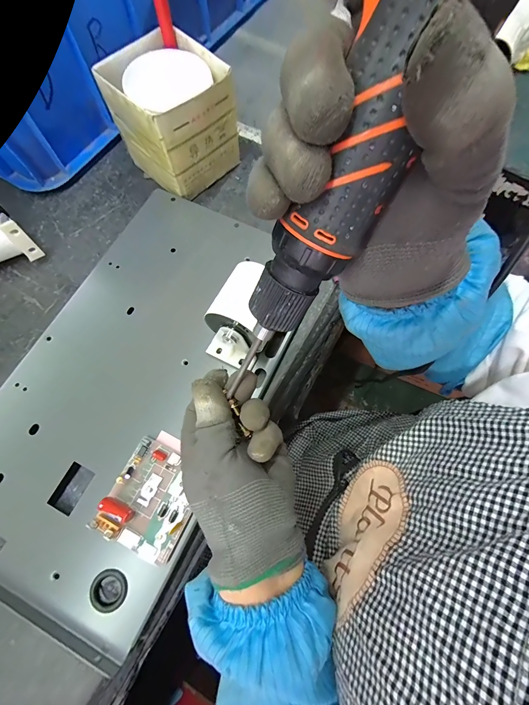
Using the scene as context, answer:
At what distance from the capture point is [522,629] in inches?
5.08

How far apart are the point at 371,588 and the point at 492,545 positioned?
0.077 meters

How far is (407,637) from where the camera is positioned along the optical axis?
0.522 ft

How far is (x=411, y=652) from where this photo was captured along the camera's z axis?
0.154 meters

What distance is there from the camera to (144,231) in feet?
1.235

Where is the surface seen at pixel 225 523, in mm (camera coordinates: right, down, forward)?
(-24, 108, 193)

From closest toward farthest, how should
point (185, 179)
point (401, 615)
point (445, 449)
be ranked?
1. point (401, 615)
2. point (445, 449)
3. point (185, 179)

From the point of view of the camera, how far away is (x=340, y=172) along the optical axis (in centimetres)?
11.6

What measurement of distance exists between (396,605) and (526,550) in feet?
0.244

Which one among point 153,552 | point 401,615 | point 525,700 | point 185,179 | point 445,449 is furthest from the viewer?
point 185,179

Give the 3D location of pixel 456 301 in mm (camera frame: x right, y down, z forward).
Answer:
(122, -32, 194)

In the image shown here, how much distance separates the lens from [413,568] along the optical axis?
174mm

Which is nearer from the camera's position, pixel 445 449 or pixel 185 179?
pixel 445 449

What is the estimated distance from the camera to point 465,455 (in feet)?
0.676

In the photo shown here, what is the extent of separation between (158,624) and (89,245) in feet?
1.341

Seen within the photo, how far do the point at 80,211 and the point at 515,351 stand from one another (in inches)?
19.64

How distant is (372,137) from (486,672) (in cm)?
21.8

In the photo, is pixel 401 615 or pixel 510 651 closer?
pixel 510 651

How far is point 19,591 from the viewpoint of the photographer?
0.827 ft

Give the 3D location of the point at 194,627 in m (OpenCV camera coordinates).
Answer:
(-0.044, 0.173, 0.193)

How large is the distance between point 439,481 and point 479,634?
83 millimetres

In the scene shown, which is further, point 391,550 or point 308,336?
point 308,336

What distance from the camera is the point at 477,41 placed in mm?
77
